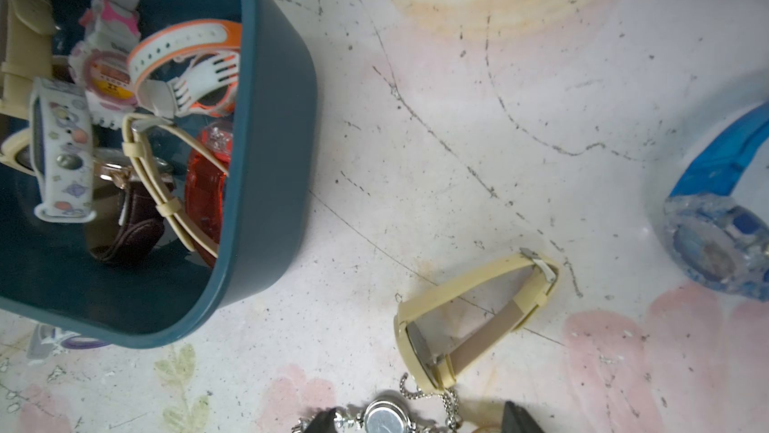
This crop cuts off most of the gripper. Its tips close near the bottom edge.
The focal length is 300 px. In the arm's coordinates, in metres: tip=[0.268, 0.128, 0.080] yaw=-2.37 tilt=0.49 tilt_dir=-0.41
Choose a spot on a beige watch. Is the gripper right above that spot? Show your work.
Beige watch: at (441, 370)
Where the gripper would land: (439, 368)
Gap right in the picture ≈ 0.001 m
Gap up in the picture ≈ -0.002 m
Picture right, in the arm's axes = (cos(yaw), sin(yaw)) = (cos(-2.37), sin(-2.37)) = (-0.717, -0.697)
Picture up, in the arm's axes = (-sin(yaw), cos(yaw)) = (0.697, -0.717)
Move = gap right · picture right + gap up · picture up = 0.001 · (-0.717, -0.697) + (-0.002) · (0.697, -0.717) = (-0.002, 0.001) m
Target = tip + move = (0.268, 0.128) + (-0.002, 0.001) = (0.266, 0.129) m
Length of the move = √((-0.002)² + 0.001²) = 0.002 m
Lined up (within 0.02 m)? 0.002 < 0.02, so yes
